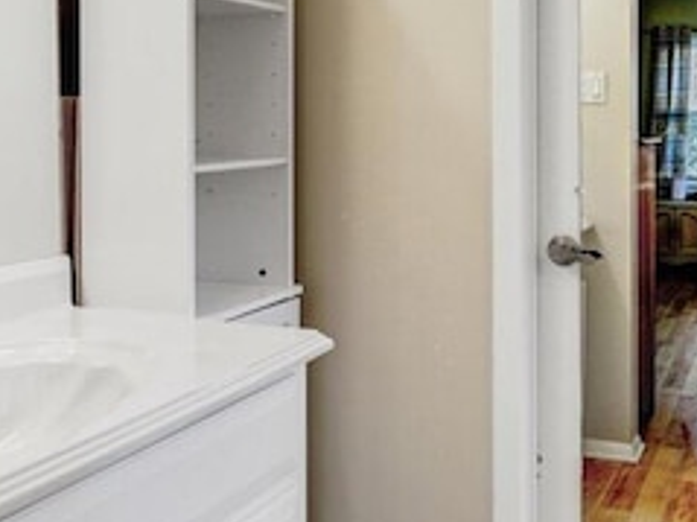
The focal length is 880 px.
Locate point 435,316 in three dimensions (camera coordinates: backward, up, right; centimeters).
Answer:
(-188, -11, 19)

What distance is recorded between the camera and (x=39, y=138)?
1.66 m

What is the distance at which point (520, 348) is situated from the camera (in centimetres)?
178

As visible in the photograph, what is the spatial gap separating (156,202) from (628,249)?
0.93 metres

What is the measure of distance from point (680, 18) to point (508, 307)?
2.22 feet

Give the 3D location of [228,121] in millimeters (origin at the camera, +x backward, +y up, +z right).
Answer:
(-1948, 311, -251)

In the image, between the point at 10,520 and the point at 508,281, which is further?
the point at 508,281

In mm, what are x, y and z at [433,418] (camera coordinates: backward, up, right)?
(-1909, -323, 189)

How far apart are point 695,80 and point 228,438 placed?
1107 mm

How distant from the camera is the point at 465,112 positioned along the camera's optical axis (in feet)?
5.82

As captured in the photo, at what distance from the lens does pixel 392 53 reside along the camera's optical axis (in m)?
1.84

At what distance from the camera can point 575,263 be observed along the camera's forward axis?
1789 mm

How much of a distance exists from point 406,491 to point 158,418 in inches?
39.6

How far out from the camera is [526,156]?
5.67 ft

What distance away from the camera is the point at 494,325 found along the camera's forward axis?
1797mm

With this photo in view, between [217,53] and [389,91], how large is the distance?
0.39 metres

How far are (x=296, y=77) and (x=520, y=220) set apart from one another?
610 mm

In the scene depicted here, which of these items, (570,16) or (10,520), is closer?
(10,520)

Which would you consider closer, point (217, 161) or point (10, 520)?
point (10, 520)

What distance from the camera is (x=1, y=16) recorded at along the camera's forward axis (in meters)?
1.58

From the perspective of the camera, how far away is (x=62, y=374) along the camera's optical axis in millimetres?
1386
